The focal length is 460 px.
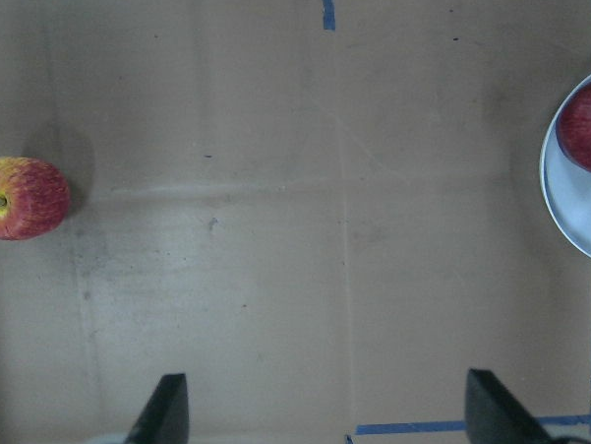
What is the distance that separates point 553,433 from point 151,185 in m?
0.446

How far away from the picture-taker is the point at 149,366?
43.7 centimetres

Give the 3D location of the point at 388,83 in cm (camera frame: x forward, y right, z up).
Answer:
(40.2, 8.2, 12.2)

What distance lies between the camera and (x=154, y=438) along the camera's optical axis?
112 millimetres

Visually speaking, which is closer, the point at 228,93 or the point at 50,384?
the point at 228,93

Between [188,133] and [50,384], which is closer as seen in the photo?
[188,133]

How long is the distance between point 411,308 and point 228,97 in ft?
0.835

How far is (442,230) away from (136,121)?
294 millimetres

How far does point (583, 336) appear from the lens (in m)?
0.428

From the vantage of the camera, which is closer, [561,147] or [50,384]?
[561,147]

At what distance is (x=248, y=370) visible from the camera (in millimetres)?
436

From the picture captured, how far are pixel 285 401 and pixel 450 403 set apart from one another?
157 millimetres

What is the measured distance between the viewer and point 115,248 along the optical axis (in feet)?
1.390

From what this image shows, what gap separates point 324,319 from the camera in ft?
1.409

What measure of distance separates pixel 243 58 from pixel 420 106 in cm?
16.2

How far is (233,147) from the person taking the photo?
1.348ft

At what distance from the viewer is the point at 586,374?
0.432m

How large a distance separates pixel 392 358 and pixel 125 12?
396 mm

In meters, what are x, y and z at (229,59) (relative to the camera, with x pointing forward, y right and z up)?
(0.402, -0.058, 0.143)

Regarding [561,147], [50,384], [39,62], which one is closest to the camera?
[561,147]

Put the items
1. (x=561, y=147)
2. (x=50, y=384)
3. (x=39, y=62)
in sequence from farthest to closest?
(x=50, y=384), (x=39, y=62), (x=561, y=147)

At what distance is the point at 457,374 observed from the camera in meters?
0.434

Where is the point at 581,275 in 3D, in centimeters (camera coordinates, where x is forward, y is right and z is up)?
(42.1, 26.2, -4.9)
